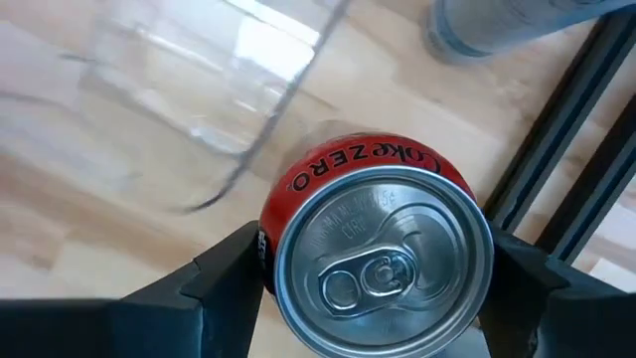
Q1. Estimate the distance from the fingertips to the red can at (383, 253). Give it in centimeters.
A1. 2.7

